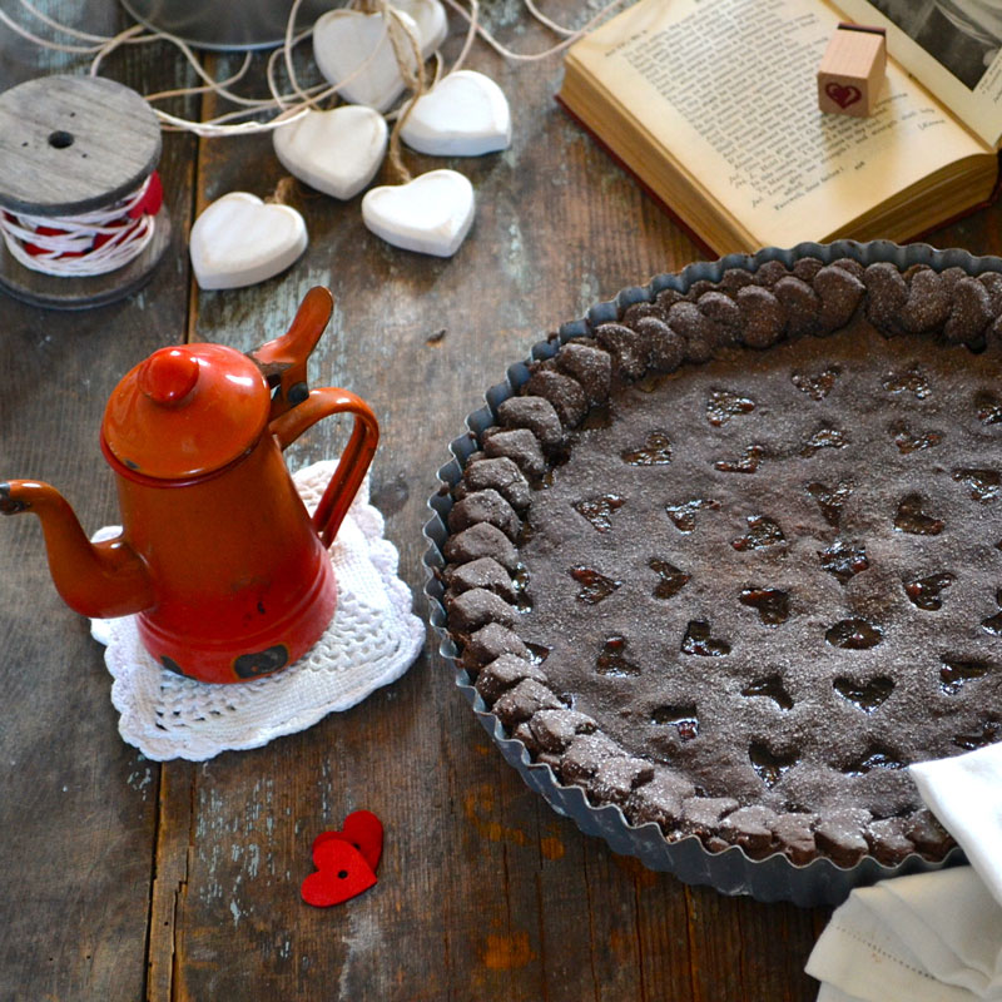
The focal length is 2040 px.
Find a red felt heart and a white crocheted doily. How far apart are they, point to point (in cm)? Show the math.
Red felt heart: pixel (337, 876), depth ≈ 76.2 cm
White crocheted doily: pixel (296, 689), depth ≈ 80.0 cm
Offset across the image ≈ 6.9 cm
Depth offset = 80.0 - 76.2 = 3.8 cm
Distance = √(offset across the image² + depth offset²) = √(6.9² + 3.8²) = 7.9 cm
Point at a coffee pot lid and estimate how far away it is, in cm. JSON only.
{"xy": [185, 412], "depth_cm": 70.1}
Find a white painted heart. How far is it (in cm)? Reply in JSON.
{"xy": [244, 241], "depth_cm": 92.8}
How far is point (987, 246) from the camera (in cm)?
91.2
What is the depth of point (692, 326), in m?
0.82
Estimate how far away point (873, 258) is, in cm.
83.4
